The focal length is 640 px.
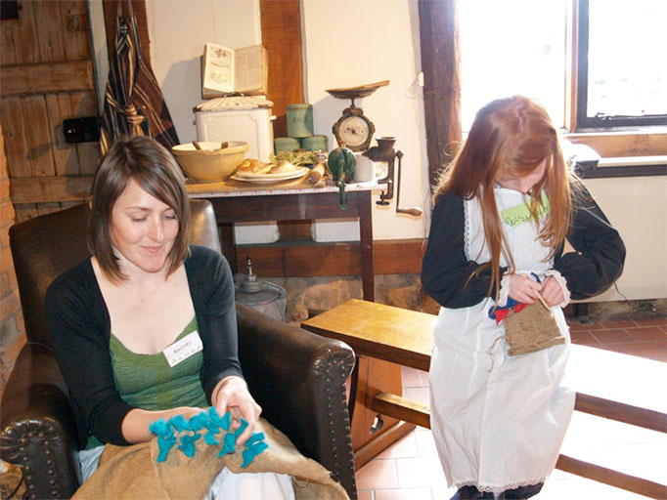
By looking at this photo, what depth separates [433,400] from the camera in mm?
1683

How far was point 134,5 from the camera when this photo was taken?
10.8 ft

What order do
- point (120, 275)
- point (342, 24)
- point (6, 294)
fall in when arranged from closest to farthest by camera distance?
point (120, 275), point (6, 294), point (342, 24)

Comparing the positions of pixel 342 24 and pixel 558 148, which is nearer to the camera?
pixel 558 148

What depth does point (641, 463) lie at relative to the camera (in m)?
2.20

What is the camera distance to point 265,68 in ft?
10.7

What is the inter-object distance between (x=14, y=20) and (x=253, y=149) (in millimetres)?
1438

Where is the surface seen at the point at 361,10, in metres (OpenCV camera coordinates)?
(0.14, -1.22, 3.25)

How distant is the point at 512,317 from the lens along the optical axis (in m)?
1.55

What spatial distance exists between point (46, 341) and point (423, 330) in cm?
115

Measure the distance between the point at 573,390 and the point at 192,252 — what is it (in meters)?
1.03

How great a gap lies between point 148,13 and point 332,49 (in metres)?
0.97

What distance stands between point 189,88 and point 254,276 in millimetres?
1194

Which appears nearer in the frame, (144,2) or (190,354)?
(190,354)

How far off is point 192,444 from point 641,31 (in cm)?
331

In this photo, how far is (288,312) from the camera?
366 centimetres

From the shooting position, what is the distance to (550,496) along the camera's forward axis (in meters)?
2.04

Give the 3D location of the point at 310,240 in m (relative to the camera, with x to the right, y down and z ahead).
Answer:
(-0.13, -0.05, 3.59)

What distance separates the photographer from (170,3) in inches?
130

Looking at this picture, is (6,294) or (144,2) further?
(144,2)

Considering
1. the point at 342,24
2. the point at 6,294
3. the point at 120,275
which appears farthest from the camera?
the point at 342,24

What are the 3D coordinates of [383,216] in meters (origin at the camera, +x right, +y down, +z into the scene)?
(0.28, -0.18, 3.52)

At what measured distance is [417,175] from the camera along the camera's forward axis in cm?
344
